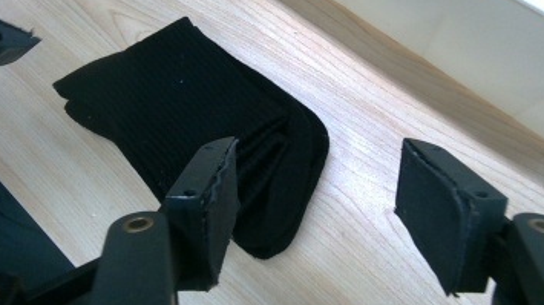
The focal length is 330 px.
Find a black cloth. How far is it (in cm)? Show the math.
Position in the image: (169, 95)
Edges: (152, 190), (244, 66)
Size in pixels = sqrt((244 - 152)^2 + (190 - 66)^2) = 154 px
True size ≈ 8.8 cm
Distance = focal length * true size / size in pixels = 330 * 8.8 / 154 = 18.9 cm
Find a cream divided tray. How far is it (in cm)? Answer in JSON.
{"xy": [504, 19], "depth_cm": 13.0}
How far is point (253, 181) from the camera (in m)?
0.174
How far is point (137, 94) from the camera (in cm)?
19.9
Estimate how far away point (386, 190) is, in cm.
18.0
